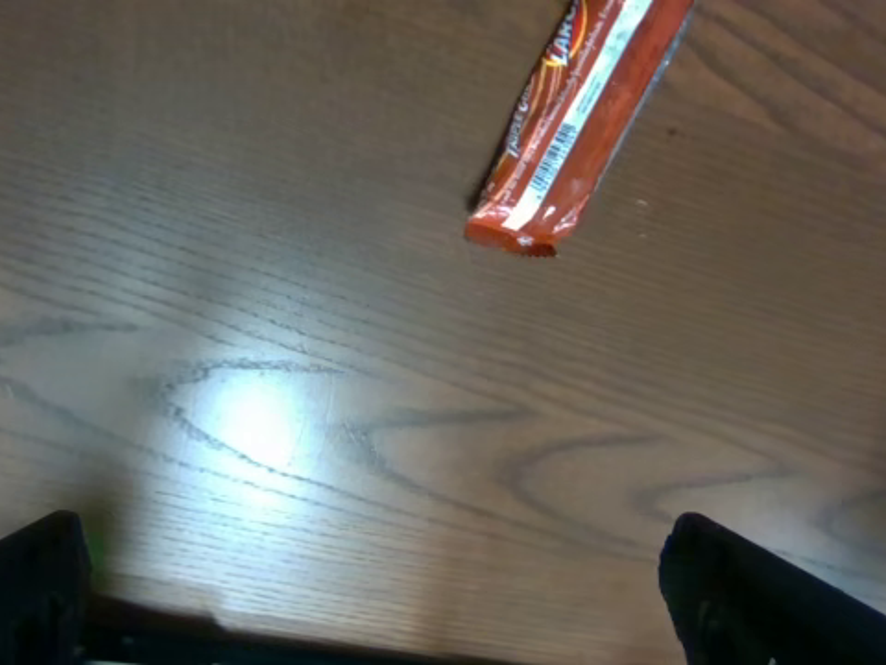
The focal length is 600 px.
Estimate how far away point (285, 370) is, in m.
0.321
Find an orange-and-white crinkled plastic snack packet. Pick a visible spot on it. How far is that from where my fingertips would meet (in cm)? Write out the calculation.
Where the fingertips would meet: pixel (367, 546), depth ≈ 9.5 cm
Orange-and-white crinkled plastic snack packet: pixel (610, 52), depth ≈ 25.3 cm
Ahead = object depth − fingertip depth = 25.3 − 9.5 = 15.8 cm
Right of the fingertips ≈ 10.2 cm
Down from the fingertips ≈ -15.3 cm
Total distance = √(ahead² + right² + down²) = √(15.8² + 10.2² + (-15.3)²) = 24.2 cm
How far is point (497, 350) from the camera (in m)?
0.330
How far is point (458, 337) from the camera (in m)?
0.324
